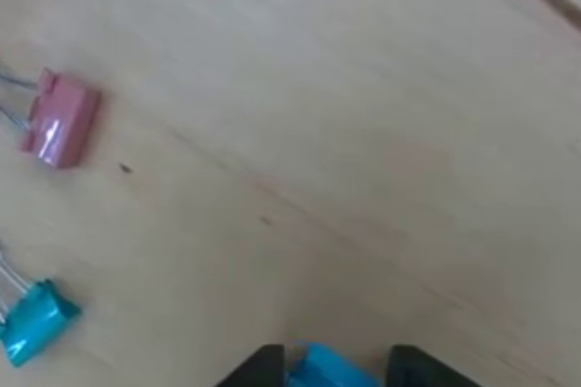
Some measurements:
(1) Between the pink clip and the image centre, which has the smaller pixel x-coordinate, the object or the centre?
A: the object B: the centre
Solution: A: the object
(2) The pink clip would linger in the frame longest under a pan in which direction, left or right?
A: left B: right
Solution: A: left
